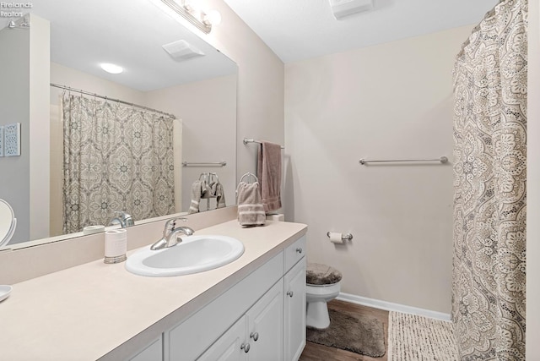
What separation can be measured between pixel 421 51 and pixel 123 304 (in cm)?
246

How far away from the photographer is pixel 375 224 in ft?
7.03

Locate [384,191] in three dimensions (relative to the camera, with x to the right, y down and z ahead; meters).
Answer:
(0.97, 0.09, 2.11)

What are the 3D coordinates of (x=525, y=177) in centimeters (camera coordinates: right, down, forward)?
(96, -1, 94)

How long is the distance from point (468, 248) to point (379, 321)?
952 mm

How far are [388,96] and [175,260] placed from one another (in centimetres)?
201

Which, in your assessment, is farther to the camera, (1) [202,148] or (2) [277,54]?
(2) [277,54]

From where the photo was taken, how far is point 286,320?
1.28 m

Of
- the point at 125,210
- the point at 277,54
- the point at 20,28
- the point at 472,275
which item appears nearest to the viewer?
the point at 20,28

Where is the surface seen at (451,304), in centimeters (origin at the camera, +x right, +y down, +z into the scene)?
(134, 92, 184)

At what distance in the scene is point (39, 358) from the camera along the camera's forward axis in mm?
450

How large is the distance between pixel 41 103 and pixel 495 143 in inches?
69.4

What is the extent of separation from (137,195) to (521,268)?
1.62 metres

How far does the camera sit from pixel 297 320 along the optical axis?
1429 mm

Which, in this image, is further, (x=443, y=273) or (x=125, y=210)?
(x=443, y=273)

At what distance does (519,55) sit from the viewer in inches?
37.7

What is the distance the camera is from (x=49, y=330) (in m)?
0.53

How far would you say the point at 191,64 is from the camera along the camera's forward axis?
1429 mm

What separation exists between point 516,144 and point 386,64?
1407 millimetres

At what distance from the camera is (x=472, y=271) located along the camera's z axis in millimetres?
1313

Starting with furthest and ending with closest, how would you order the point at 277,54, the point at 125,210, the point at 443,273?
the point at 277,54
the point at 443,273
the point at 125,210

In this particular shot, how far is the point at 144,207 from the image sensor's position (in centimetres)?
119
